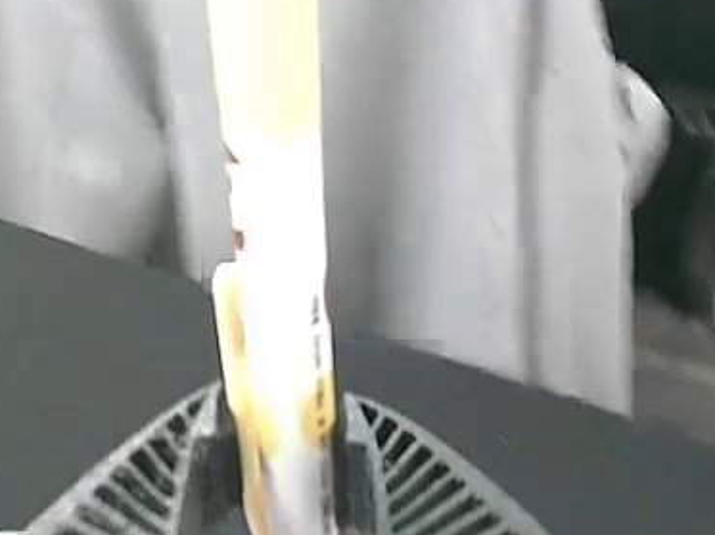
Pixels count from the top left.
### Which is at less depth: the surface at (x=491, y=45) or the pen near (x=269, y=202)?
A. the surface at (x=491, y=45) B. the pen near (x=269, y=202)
B. the pen near (x=269, y=202)

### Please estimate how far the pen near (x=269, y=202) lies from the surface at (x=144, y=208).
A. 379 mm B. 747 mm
B. 747 mm

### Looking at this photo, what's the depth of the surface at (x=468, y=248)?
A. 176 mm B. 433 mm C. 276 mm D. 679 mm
D. 679 mm

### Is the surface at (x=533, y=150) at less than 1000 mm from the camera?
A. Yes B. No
A. Yes

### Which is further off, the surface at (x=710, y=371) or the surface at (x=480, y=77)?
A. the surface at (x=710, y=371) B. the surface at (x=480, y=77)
A. the surface at (x=710, y=371)

